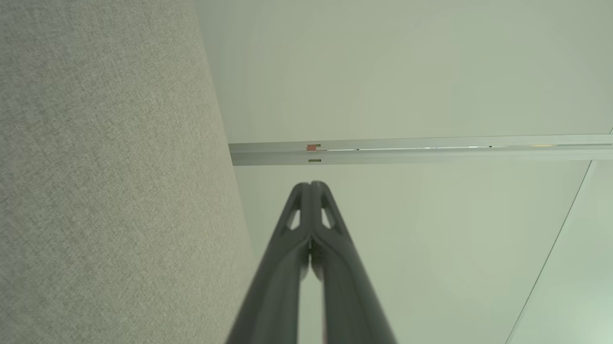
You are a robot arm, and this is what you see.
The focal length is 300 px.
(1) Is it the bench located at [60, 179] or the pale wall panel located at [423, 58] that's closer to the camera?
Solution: the bench
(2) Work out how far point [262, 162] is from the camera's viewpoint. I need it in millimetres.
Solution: 801 millimetres
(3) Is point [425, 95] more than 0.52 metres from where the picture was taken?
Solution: yep
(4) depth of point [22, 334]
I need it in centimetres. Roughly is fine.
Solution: 14 centimetres
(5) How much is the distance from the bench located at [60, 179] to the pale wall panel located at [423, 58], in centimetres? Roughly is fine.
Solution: 66 centimetres
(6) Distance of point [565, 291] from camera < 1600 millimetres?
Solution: yep
